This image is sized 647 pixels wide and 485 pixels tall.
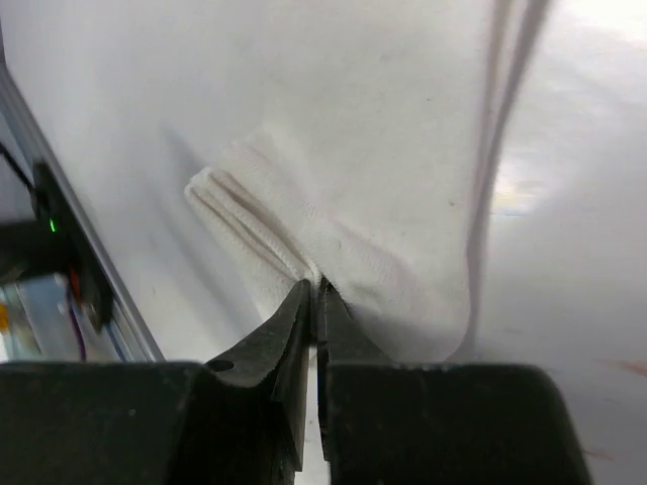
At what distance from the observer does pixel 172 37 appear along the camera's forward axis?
0.188 m

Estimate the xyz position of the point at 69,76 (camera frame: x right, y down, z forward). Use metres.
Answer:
(-0.203, -0.127, 0.304)

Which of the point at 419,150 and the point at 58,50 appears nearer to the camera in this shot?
the point at 419,150

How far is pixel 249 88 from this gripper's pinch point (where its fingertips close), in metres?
0.083

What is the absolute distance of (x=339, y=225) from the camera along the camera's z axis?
0.437 ft

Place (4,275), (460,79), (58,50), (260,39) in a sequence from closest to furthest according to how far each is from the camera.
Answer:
(460,79) → (260,39) → (58,50) → (4,275)

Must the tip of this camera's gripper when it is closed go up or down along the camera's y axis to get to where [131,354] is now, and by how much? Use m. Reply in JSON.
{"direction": "down", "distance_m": 0.079}

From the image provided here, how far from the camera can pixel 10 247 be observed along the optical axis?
0.343 m

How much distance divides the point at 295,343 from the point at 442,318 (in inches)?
1.79

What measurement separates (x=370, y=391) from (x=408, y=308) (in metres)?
0.088

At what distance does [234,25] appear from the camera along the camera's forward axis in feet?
0.506

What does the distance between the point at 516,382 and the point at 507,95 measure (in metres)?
0.076

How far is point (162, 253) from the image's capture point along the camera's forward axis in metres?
0.251

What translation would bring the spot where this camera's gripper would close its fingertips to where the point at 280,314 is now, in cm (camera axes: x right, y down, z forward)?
(-0.9, 0.2, -4.2)

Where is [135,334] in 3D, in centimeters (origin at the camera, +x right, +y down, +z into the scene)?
(-15.8, 7.6, 31.9)

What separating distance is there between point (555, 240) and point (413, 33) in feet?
0.206

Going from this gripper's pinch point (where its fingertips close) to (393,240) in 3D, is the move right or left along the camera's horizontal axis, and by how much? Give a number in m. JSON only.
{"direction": "right", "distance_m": 0.024}

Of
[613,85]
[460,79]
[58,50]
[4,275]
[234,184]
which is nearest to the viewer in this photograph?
[613,85]

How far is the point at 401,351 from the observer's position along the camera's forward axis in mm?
126

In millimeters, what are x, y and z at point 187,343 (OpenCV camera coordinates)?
(-93, 66, 255)

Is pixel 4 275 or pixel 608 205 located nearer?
pixel 608 205

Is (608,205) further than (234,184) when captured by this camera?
No

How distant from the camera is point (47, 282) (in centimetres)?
47.7

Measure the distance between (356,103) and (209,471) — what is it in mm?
105

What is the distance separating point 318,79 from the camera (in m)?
0.128

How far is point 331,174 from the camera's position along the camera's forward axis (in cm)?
13.2

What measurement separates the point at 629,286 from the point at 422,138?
58 millimetres
